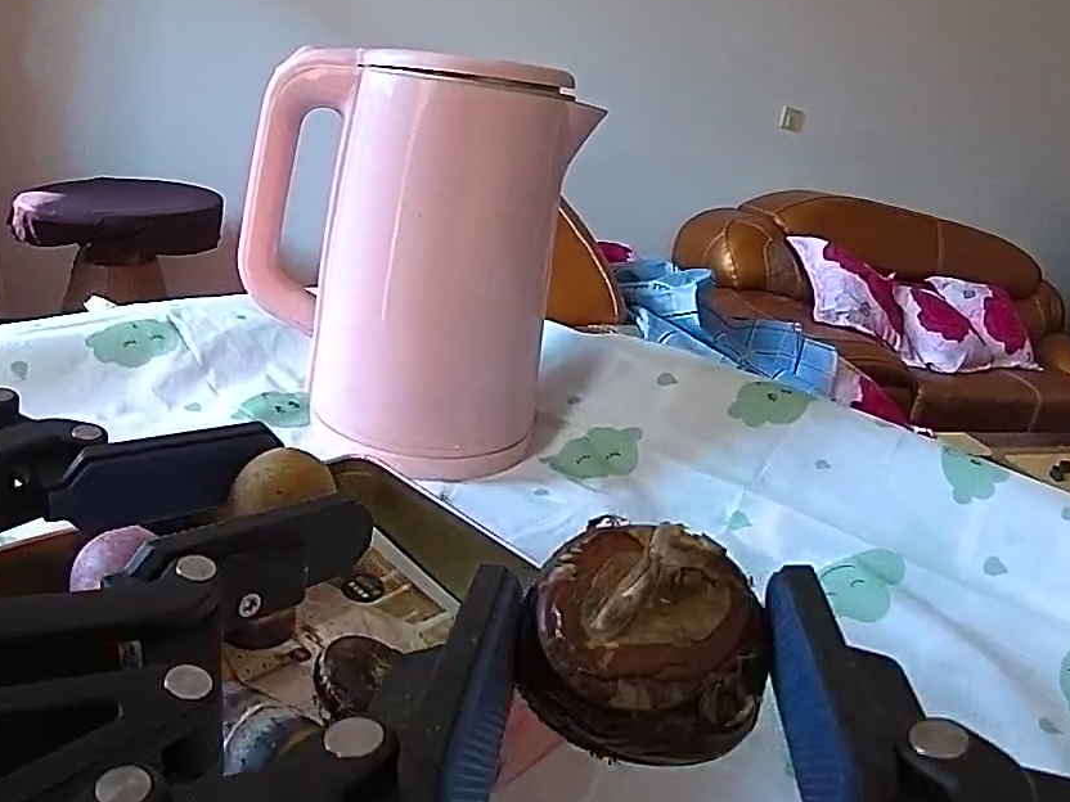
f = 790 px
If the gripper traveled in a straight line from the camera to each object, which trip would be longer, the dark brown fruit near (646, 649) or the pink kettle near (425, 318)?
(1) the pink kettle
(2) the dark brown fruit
(1) the pink kettle
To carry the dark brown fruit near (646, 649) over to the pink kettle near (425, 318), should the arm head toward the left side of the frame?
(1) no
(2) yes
(2) yes
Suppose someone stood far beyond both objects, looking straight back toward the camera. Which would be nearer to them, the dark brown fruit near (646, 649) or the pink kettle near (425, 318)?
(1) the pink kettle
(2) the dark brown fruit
(1) the pink kettle
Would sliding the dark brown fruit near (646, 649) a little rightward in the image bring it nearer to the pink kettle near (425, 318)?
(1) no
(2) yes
(1) no
